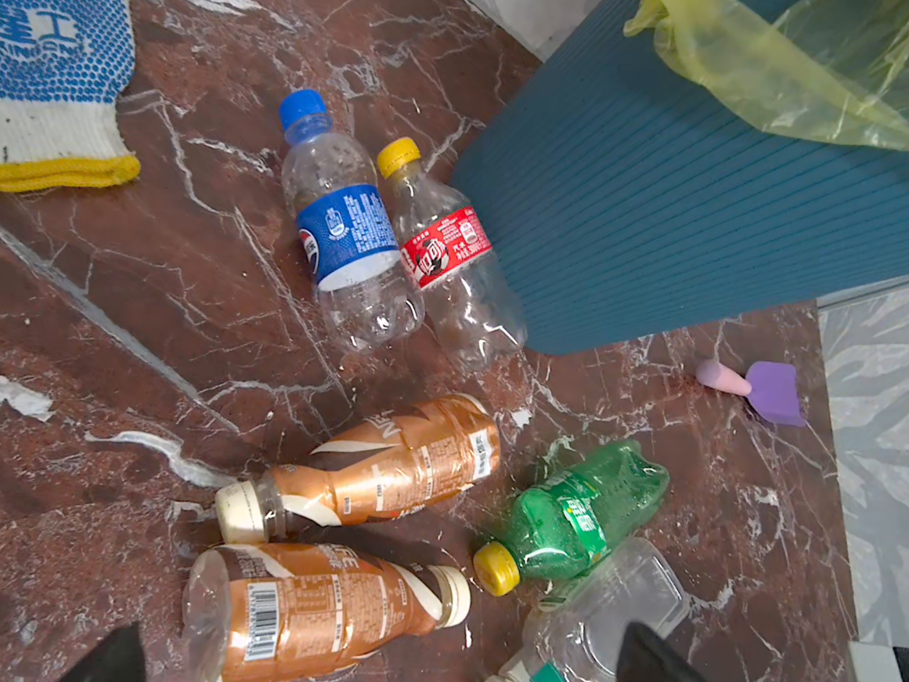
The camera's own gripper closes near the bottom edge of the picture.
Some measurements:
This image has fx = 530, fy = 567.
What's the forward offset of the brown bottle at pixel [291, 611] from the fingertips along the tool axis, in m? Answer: 0.103 meters.
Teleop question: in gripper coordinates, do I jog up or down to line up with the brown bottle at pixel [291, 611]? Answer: Down.
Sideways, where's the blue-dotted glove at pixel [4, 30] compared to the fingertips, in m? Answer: Left 0.200 meters.
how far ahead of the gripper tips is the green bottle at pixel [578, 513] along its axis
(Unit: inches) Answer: 8.4 inches.
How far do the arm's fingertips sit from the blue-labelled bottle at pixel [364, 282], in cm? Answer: 23.6 centimeters.
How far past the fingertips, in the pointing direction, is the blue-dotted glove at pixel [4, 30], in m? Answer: 0.271 meters.
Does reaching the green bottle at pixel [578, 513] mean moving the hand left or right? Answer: Right.
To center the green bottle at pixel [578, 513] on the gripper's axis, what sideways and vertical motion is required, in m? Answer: Right 0.139 meters, then down 0.162 meters.
